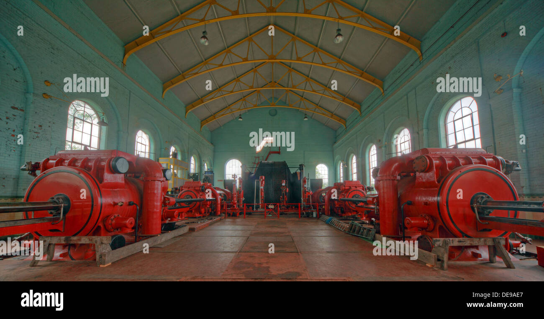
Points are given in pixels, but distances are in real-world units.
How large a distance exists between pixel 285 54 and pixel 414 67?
8.75 metres

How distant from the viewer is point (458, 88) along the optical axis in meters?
8.28

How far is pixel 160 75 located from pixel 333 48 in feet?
34.1

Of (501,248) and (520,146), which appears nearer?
(501,248)

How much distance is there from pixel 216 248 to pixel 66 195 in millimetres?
2756

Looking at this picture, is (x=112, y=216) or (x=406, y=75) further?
(x=406, y=75)

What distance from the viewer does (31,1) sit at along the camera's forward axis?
21.4 feet

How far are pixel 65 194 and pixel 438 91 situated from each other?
11986 mm

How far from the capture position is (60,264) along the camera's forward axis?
3650mm

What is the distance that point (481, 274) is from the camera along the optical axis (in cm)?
320

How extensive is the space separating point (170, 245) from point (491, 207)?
19.4 ft

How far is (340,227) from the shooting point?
24.6 ft

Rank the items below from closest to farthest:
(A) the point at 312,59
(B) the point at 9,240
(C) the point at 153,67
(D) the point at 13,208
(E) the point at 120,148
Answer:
1. (D) the point at 13,208
2. (B) the point at 9,240
3. (E) the point at 120,148
4. (C) the point at 153,67
5. (A) the point at 312,59

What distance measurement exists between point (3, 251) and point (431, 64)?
1415 centimetres

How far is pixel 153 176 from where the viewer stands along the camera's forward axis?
493cm

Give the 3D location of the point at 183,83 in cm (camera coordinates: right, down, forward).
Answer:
(-603, -518, 1539)

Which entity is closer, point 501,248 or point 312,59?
point 501,248

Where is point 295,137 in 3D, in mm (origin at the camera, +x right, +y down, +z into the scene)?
(2529, -2306, 24297)

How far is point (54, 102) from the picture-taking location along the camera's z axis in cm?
718

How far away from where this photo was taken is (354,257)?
13.6ft

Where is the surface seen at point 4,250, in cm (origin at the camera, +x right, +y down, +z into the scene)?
(-495, 169, 420)

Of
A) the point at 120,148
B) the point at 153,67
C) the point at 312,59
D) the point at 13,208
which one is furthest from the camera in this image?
the point at 312,59

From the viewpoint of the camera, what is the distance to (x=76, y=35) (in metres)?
8.03
